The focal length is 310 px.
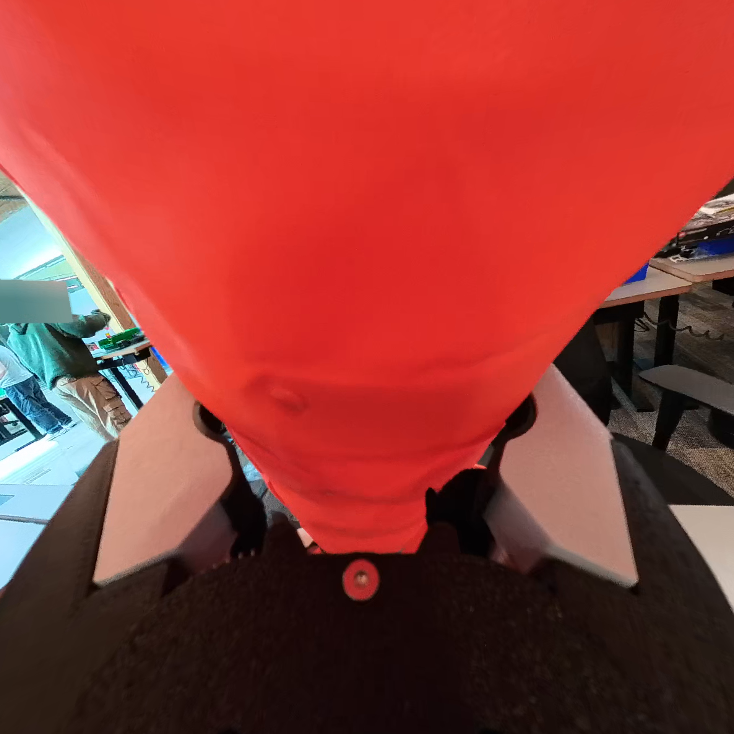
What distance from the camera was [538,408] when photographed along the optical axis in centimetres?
9.0

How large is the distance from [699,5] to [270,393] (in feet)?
0.283

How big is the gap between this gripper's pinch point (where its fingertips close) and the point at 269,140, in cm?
11.2

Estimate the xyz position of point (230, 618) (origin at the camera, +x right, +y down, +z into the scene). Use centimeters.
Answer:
(-2.0, 3.7, 4.5)

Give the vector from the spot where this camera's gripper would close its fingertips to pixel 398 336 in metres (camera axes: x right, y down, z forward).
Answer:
(0.007, 0.009, -0.090)

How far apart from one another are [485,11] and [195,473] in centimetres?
9.2

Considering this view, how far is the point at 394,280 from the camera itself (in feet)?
0.182

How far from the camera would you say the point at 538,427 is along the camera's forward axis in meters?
0.084

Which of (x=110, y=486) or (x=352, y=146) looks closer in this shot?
(x=352, y=146)

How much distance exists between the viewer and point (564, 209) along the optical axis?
0.161 ft

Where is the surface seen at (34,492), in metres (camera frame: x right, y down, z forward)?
(-1.506, 0.567, 1.395)

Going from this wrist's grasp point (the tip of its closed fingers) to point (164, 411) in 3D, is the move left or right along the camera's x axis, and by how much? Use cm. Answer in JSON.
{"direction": "left", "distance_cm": 5.8}

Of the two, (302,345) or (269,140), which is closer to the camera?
(269,140)

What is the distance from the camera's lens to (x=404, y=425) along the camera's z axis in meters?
0.081

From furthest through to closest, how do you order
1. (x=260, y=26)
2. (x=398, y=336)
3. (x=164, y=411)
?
(x=164, y=411), (x=398, y=336), (x=260, y=26)

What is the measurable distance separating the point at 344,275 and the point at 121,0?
0.130 ft

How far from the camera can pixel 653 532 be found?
0.060 m

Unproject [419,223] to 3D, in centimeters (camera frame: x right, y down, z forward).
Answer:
(0.8, -2.3, 4.9)

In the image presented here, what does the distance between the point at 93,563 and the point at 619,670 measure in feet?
0.278

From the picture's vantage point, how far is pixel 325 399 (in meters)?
0.074

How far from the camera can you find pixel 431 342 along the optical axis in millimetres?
64

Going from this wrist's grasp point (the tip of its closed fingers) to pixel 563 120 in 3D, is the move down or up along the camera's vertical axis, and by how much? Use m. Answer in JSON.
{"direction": "up", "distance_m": 0.018}

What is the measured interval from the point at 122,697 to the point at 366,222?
7.2 centimetres

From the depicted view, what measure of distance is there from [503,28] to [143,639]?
0.302ft

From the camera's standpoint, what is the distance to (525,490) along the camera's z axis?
0.220ft

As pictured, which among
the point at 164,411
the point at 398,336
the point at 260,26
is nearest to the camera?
the point at 260,26

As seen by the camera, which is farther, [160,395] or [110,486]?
[160,395]
